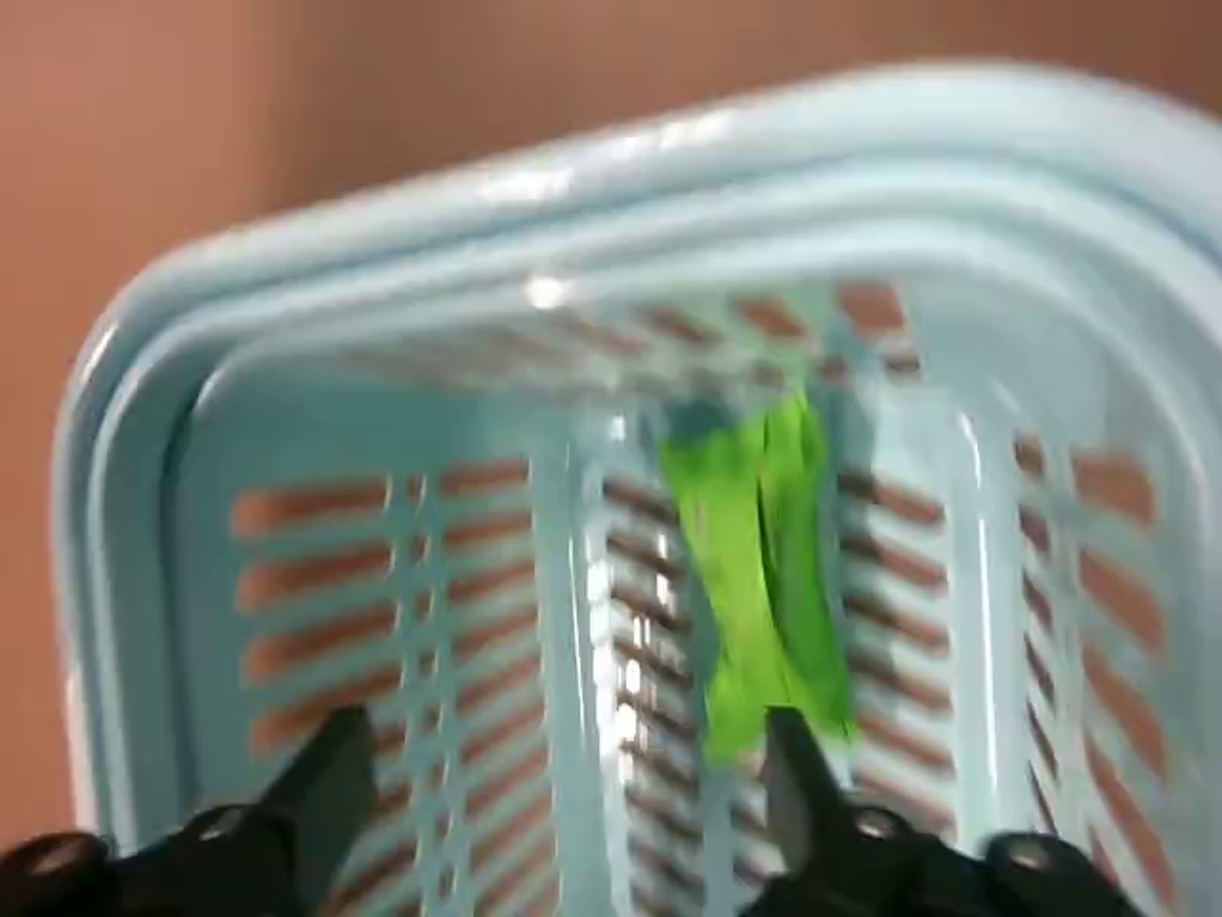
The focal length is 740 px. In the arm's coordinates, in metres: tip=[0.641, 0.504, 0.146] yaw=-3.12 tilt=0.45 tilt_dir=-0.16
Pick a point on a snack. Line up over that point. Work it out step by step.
Snack: at (764, 574)
Where the gripper would land: (718, 614)
Offset right in the image ~ 0.016 m
Offset up in the image ~ 0.015 m
Image right, in the arm's axes = (cos(yaw), sin(yaw)) = (cos(-3.12), sin(-3.12)) = (-1.000, -0.022)
Image up, in the arm's axes = (-sin(yaw), cos(yaw)) = (0.022, -1.000)
Move = offset right * image right + offset up * image up = 0.016 * (-1.000, -0.022) + 0.015 * (0.022, -1.000) = (-0.016, -0.015) m
Target = tip + move = (0.641, 0.504) + (-0.016, -0.015) = (0.625, 0.489) m
Length of the move = sqrt((-0.016)**2 + (-0.015)**2) = 0.022 m
Lined up before the move (within 0.02 m)? 0.022 >= 0.02, so no
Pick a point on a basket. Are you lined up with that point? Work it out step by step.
Basket: at (342, 306)
Where the gripper would land: (718, 614)
Offset right in the image ~ -0.030 m
Offset up in the image ~ 0.085 m
Image right, in the arm's axes = (cos(yaw), sin(yaw)) = (cos(-3.12), sin(-3.12)) = (-1.000, -0.022)
Image up, in the arm's axes = (-sin(yaw), cos(yaw)) = (0.022, -1.000)
Move = offset right * image right + offset up * image up = -0.030 * (-1.000, -0.022) + 0.085 * (0.022, -1.000) = (0.032, -0.084) m
Target = tip + move = (0.641, 0.504) + (0.032, -0.084) = (0.673, 0.420) m
Length of the move = sqrt(0.032**2 + (-0.084)**2) = 0.090 m
Lined up (within 0.02 m)? 0.090 >= 0.02, so no
